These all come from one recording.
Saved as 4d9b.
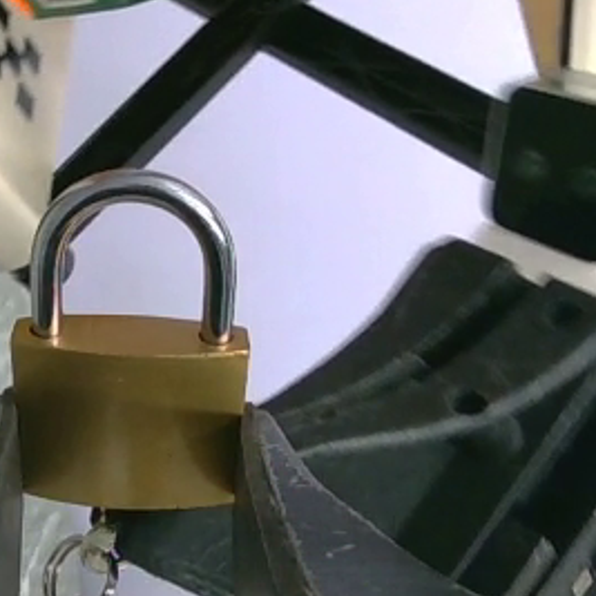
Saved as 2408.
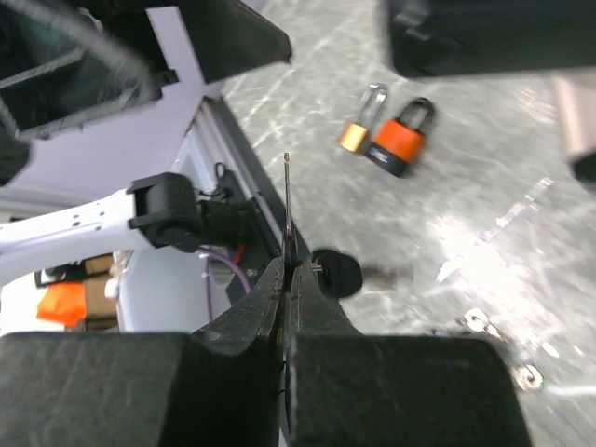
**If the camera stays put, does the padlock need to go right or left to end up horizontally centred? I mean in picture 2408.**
Left.

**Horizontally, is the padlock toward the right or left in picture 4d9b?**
Left.

